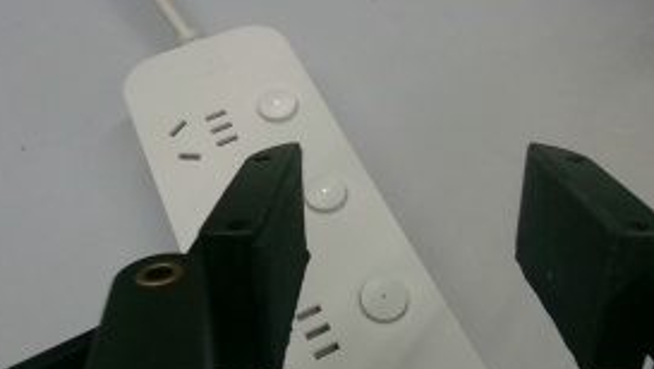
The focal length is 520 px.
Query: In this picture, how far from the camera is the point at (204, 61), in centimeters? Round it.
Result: 21 centimetres.
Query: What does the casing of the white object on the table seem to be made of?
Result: Hard plastic
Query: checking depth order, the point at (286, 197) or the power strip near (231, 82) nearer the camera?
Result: The point at (286, 197).
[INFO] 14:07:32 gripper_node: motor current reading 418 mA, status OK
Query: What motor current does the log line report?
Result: 418 mA
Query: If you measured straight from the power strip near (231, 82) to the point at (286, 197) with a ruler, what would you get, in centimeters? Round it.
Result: 12 centimetres.
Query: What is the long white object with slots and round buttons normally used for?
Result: Plugging in electrical devices
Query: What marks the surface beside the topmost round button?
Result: There is a group of short, narrow dark slots beside it.
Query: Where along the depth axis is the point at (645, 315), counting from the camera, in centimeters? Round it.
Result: 7 centimetres.
